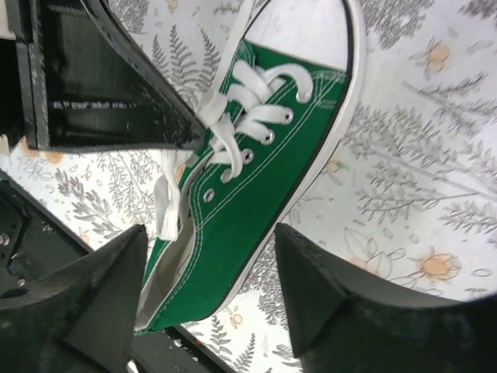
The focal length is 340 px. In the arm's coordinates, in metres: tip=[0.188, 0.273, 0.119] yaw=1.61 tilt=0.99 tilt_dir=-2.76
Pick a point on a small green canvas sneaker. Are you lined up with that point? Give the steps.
Small green canvas sneaker: at (276, 109)
Spot straight below the gripper: (271, 220)
Error right in the picture ≈ 0.010 m
Error up in the picture ≈ 0.070 m
Picture right, in the arm's axes = (cos(yaw), sin(yaw)) = (cos(1.61), sin(1.61)) = (-0.039, 0.999)
Picture up, in the arm's axes = (-sin(yaw), cos(yaw)) = (-0.999, -0.039)
Move = error right * picture right + error up * picture up = 0.010 * (-0.039, 0.999) + 0.070 * (-0.999, -0.039) = (-0.070, 0.007) m
Target = tip + move = (0.188, 0.273) + (-0.070, 0.007) = (0.118, 0.280) m
Distance to move = sqrt((-0.070)^2 + 0.007^2) = 0.070 m
Lined up (within 0.02 m)? 0.070 >= 0.02, so no
